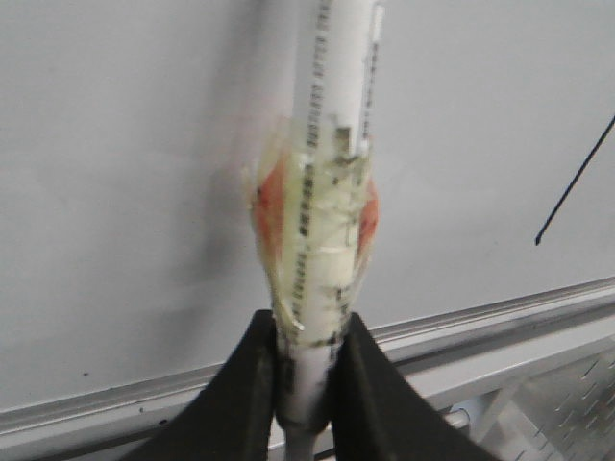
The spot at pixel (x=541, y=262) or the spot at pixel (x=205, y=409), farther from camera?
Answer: The spot at pixel (x=541, y=262)
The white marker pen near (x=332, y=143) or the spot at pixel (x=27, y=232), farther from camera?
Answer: The spot at pixel (x=27, y=232)
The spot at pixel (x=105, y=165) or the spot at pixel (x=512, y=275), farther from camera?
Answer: The spot at pixel (x=512, y=275)
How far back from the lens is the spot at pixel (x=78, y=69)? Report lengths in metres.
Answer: About 0.088 meters
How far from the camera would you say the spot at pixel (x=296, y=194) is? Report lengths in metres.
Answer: About 0.087 meters
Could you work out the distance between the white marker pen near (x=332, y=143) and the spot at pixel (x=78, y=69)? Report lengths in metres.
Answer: About 0.049 meters
